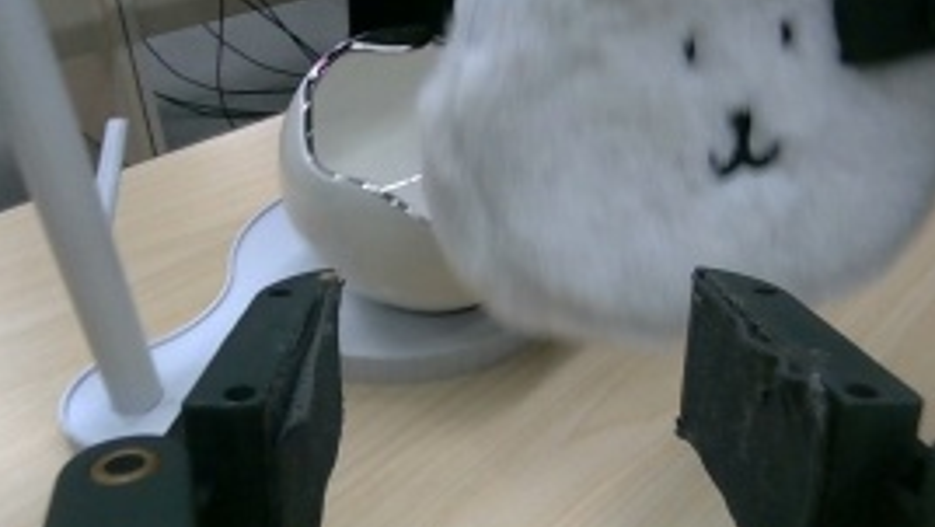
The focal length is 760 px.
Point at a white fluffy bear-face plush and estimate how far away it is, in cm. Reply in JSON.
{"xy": [661, 141], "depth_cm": 17.8}
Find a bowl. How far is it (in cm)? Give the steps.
Location: (347, 134)
Opposite edges: (348, 40), (388, 305)
Span in pixels = sqrt((388 - 348)**2 + (305 - 40)**2) = 268 px
Physical span ~ 11.8 cm
Distance = focal length * physical span / span in pixels = 760 * 11.8 / 268 = 33.5 cm
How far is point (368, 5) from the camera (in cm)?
144.4
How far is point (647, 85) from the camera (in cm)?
17.3
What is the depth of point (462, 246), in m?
0.17
